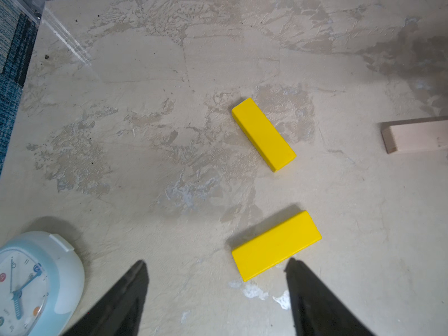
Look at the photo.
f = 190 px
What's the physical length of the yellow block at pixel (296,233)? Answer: 3.5in
